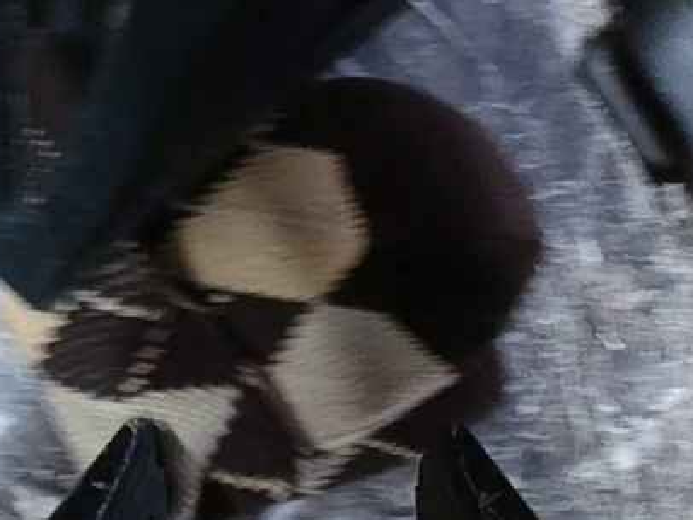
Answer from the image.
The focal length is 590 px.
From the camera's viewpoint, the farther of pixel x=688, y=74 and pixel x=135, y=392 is pixel x=135, y=392.
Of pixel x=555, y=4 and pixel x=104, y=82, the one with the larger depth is pixel x=555, y=4.
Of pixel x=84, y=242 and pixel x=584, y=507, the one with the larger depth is pixel x=584, y=507.
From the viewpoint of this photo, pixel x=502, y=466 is 15.0cm away.
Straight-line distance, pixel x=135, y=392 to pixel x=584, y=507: 14.3cm.
